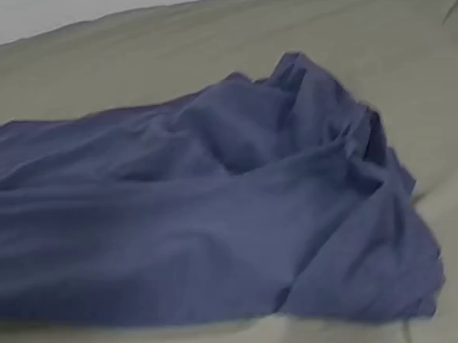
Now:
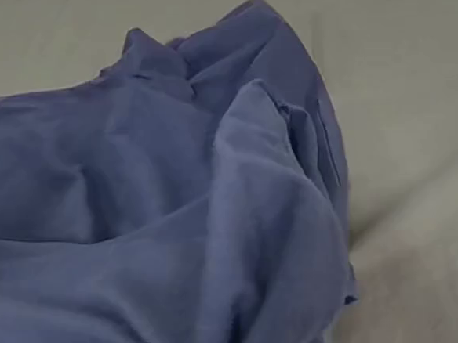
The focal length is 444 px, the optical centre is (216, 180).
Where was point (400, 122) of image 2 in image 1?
[427, 136]
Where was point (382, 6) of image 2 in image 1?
[397, 68]
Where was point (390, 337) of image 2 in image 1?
[456, 263]
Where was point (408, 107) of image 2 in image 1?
[431, 127]
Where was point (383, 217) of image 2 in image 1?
[429, 191]
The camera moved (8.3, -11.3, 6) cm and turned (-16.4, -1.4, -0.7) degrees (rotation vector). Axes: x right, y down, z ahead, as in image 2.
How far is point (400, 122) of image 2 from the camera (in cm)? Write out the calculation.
In image 1: (427, 136)
Lens distortion: too large to triangulate
Depth ~ 32.3 cm
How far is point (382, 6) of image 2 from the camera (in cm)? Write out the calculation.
In image 1: (397, 68)
Lens distortion: too large to triangulate
Depth ~ 41.4 cm
